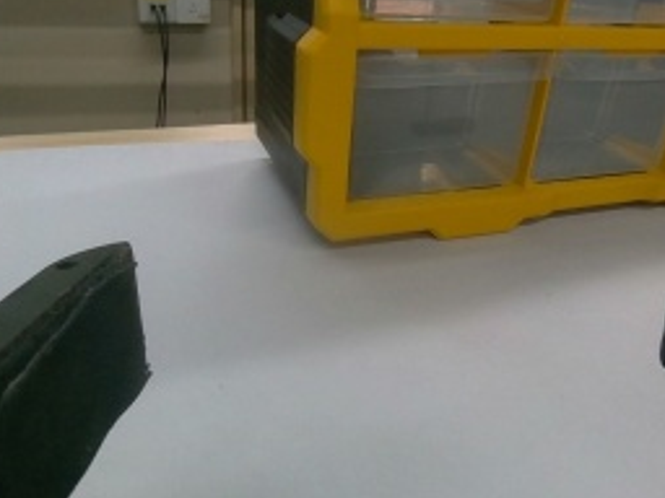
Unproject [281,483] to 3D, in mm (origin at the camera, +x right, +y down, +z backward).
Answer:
(-16, 76, -186)

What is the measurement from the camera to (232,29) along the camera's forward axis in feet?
6.961

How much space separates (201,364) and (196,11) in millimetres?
2084

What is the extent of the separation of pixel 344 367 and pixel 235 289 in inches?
2.92

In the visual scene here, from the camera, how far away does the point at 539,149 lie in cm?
34.5

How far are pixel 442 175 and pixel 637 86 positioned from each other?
0.465 feet

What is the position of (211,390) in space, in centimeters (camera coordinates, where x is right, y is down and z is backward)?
(-4.6, 5.4, -21.9)

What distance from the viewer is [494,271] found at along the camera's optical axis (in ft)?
1.004

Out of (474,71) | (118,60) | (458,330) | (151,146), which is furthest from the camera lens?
(118,60)

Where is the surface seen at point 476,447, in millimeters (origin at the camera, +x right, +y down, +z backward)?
(52, 71, -203)

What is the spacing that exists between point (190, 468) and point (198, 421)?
0.020 meters

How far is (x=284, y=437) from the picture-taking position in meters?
0.203

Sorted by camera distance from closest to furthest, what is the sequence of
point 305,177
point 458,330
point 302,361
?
1. point 302,361
2. point 458,330
3. point 305,177

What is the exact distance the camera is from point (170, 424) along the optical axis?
0.670 ft

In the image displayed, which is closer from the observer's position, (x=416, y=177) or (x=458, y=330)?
(x=458, y=330)

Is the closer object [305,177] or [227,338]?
[227,338]

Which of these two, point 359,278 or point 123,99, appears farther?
point 123,99

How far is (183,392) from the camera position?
0.218 meters

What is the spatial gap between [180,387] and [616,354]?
0.189 m

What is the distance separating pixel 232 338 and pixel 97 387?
169 mm

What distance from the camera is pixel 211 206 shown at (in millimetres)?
352

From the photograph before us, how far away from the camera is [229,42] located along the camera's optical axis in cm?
214.3

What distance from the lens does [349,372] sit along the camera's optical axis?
233 mm
